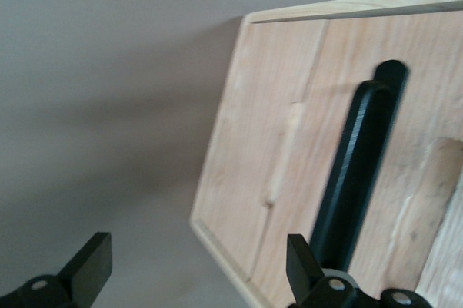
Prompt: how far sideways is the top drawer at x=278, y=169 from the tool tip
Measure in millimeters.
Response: right by 79 mm

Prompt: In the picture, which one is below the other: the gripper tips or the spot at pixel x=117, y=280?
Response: the spot at pixel x=117, y=280

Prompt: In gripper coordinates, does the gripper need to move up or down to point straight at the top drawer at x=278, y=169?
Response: down

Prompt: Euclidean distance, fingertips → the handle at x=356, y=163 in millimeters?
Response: 97 mm

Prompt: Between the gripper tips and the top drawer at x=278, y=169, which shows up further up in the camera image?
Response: the top drawer at x=278, y=169

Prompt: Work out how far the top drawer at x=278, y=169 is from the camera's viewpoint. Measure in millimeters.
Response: 327 mm

